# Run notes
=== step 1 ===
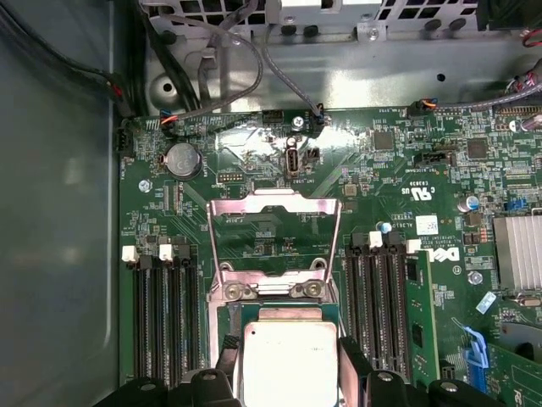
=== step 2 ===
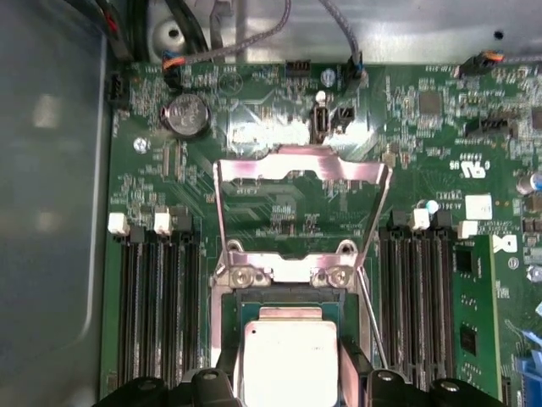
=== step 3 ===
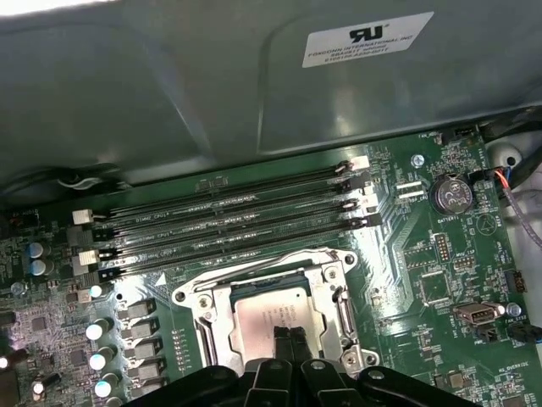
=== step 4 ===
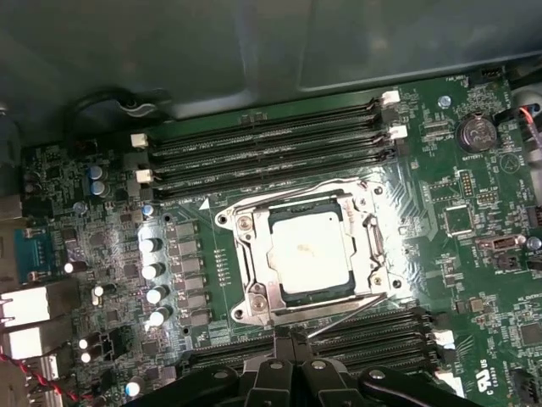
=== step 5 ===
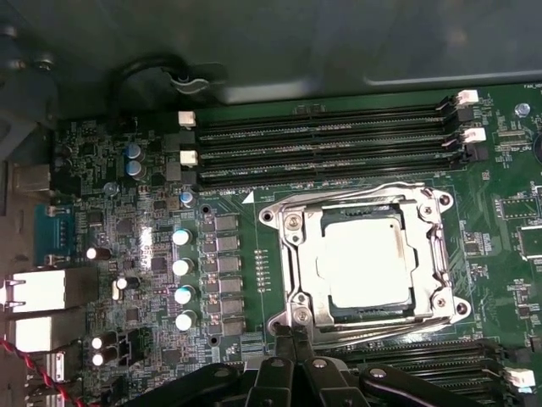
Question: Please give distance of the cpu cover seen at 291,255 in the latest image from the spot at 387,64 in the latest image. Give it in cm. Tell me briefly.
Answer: ~10.5 cm

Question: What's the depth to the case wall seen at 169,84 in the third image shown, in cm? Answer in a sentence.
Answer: The camera is 8.8 cm from the case wall seen at 169,84 in the third image shown.

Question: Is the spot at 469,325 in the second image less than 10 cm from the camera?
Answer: No

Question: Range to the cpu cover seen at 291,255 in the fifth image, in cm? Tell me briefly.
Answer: About 16.8 cm from the camera.

